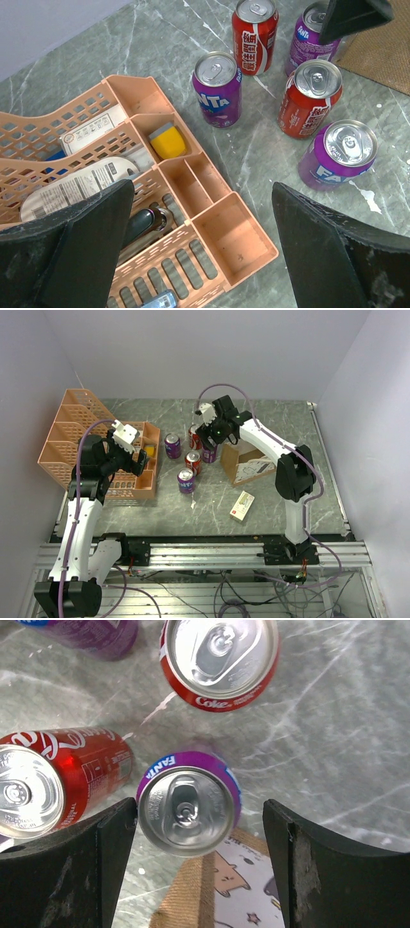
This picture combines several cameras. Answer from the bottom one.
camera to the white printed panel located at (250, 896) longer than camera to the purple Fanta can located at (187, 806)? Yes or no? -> Yes.
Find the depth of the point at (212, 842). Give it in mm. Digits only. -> 146
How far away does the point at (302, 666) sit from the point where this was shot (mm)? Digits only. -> 231
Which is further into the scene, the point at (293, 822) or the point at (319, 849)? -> point at (293, 822)
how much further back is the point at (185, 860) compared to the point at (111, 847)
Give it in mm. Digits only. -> 167
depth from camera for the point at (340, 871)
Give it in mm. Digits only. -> 65
